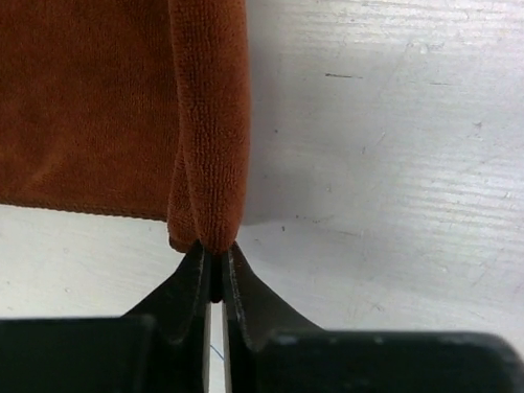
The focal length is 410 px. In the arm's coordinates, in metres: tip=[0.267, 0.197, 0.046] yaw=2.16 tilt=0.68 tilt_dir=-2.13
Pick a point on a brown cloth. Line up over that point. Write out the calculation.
Brown cloth: pixel (83, 87)
Going straight down, the gripper lands at: (244, 219)
Error right in the image ~ -0.071 m
Error up in the image ~ 0.057 m
Image right, in the arm's axes = (cos(yaw), sin(yaw)) = (cos(2.16), sin(2.16)) = (-0.556, 0.831)
Image up, in the arm's axes = (-sin(yaw), cos(yaw)) = (-0.831, -0.556)
Move = error right * image right + error up * image up = -0.071 * (-0.556, 0.831) + 0.057 * (-0.831, -0.556) = (-0.008, -0.091) m
Goal = tip + move = (0.267, 0.197) + (-0.008, -0.091) = (0.259, 0.106) m
Distance to move = sqrt((-0.008)**2 + (-0.091)**2) = 0.091 m
Lined up to begin with (within 0.02 m)? 0.091 >= 0.02, so no
